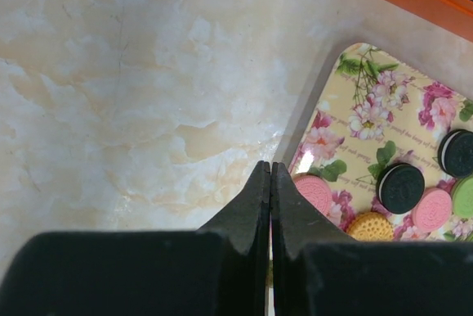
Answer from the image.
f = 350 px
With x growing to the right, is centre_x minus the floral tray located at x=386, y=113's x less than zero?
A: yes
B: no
A: yes
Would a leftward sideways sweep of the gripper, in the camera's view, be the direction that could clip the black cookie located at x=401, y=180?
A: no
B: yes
A: no
